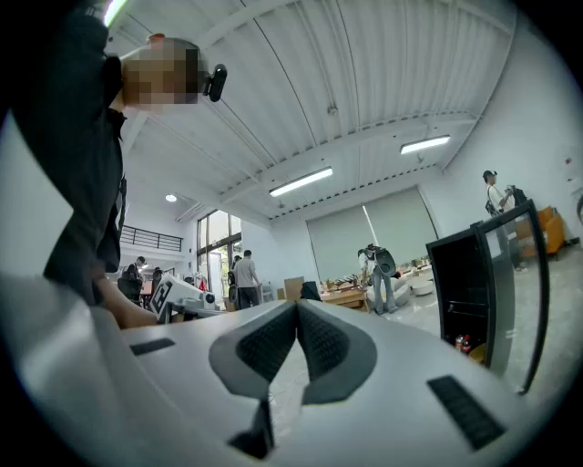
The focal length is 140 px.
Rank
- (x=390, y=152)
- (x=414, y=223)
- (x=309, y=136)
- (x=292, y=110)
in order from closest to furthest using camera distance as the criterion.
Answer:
(x=292, y=110)
(x=309, y=136)
(x=390, y=152)
(x=414, y=223)

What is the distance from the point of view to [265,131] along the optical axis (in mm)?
1570

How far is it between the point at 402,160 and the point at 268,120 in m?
2.98

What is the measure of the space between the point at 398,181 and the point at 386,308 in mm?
3204

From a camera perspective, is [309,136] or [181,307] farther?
[309,136]

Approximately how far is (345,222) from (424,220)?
2.24 m

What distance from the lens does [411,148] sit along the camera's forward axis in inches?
65.52

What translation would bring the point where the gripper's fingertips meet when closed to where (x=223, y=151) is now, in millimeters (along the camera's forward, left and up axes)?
(1587, 1051, 1224)

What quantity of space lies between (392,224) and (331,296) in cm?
247.6

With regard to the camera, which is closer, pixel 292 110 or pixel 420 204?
pixel 292 110

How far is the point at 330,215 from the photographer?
3896 millimetres

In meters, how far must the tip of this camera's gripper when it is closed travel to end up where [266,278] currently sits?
4.17

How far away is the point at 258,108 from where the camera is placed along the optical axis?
4.057ft

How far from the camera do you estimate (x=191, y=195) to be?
6.521 feet

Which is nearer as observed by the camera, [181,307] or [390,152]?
[181,307]

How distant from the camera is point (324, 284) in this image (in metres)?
3.52

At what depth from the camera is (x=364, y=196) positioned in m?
3.47

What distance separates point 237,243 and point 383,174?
17.513 ft

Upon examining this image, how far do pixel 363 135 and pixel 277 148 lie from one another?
1317 millimetres

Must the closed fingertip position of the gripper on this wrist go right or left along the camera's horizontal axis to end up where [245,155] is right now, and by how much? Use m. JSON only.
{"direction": "left", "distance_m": 0.774}

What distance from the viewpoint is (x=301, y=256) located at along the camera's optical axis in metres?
3.78

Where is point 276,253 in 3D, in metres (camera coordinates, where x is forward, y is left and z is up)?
(4.036, 0.603, -0.602)

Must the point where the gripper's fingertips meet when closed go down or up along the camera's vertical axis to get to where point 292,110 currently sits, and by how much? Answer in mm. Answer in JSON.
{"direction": "up", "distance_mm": 1535}

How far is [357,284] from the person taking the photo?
3.09m

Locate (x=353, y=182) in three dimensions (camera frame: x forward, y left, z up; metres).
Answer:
(3.182, -1.418, 1.242)

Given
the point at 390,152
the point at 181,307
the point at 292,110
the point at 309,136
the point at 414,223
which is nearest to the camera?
the point at 181,307

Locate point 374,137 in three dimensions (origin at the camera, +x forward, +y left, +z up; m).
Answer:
(1.664, -1.169, 1.433)
